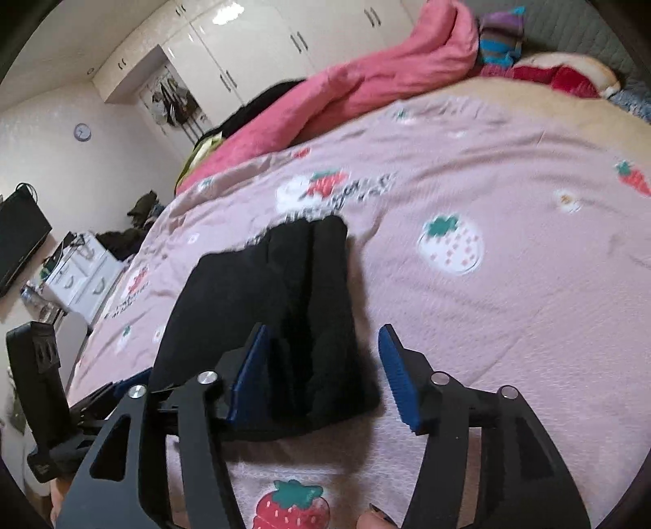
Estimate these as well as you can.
When the black cloth at (x=265, y=305) and the point at (x=277, y=245) are compared by camera distance, the farther is the point at (x=277, y=245).
The distance between the camera and the point at (x=477, y=173) comes out to 24.1 cm.
The pink quilt at (x=366, y=81) appears at a camera distance of 74.2 cm.
Between the point at (x=491, y=252) and the point at (x=183, y=149), the one that lies farther from the camera is the point at (x=183, y=149).
The distance between the camera and the point at (x=325, y=283) comes out to 19.8 cm.
The point at (x=341, y=412) has a depth from the camera of 12.9 cm.
